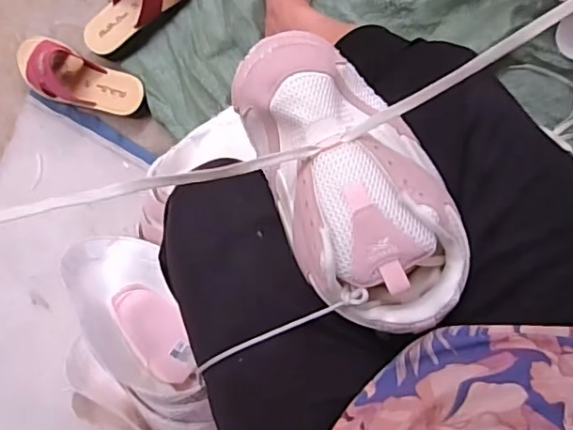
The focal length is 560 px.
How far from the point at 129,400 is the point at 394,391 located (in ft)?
1.090

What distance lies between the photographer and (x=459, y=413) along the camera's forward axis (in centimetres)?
33.2

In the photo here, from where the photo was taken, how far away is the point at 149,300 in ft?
2.142

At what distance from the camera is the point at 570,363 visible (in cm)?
34.9

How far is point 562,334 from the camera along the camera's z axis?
38.9cm

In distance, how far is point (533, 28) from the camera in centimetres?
34.4

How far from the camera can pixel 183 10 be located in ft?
2.844

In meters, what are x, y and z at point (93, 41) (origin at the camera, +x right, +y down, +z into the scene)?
(-0.294, -0.264, 0.849)

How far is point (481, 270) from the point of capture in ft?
1.399

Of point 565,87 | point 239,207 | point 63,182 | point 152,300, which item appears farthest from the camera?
point 63,182

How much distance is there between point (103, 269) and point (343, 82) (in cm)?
37.4

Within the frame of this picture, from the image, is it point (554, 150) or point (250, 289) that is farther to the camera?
point (554, 150)

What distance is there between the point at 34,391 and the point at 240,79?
26.54 inches

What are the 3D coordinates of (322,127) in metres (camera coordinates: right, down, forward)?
(0.028, -0.067, 0.426)

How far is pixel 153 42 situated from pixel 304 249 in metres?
0.579

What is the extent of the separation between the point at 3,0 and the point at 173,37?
303 millimetres

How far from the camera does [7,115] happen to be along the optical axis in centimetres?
91.4

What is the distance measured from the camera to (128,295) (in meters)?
0.646

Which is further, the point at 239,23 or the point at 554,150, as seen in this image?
the point at 239,23

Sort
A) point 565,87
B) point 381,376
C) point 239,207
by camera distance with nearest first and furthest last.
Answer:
point 381,376 → point 239,207 → point 565,87

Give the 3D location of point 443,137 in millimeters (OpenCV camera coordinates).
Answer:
(126, -62, 448)

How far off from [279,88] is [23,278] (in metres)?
0.638

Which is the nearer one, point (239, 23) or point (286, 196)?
point (286, 196)
